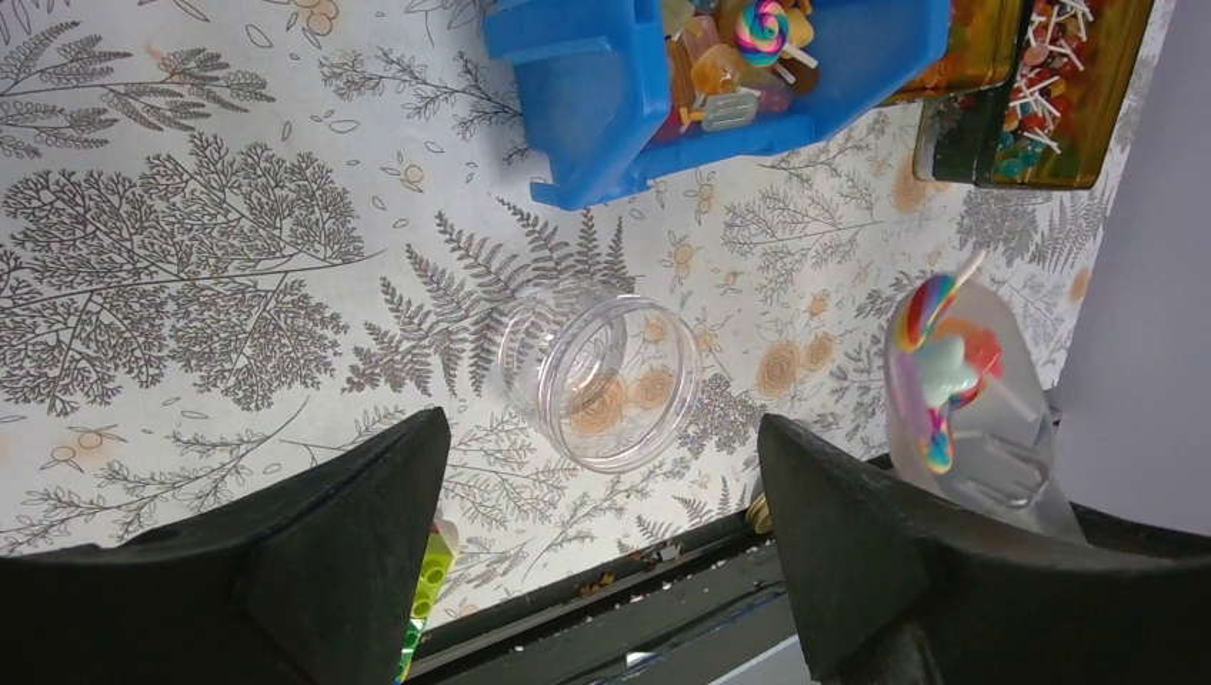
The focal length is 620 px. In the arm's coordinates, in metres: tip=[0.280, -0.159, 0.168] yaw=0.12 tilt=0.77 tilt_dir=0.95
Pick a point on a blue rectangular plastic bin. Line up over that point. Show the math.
Blue rectangular plastic bin: pixel (581, 46)
Going straight down, the gripper lands at: (410, 295)
Gap right in the picture ~ 0.035 m
Gap up in the picture ~ 0.093 m
Picture right, in the arm's axes = (cos(yaw), sin(yaw)) = (cos(0.12), sin(0.12)) = (0.993, 0.120)
Picture up, in the arm's axes = (-sin(yaw), cos(yaw)) = (-0.120, 0.993)
Move = gap right * picture right + gap up * picture up = 0.035 * (0.993, 0.120) + 0.093 * (-0.120, 0.993) = (0.024, 0.097) m
Target = tip + move = (0.280, -0.159) + (0.024, 0.097) = (0.304, -0.062) m
Length of the move = sqrt(0.024**2 + 0.097**2) = 0.100 m
Lined up to begin with (within 0.02 m)? 0.100 >= 0.02, so no
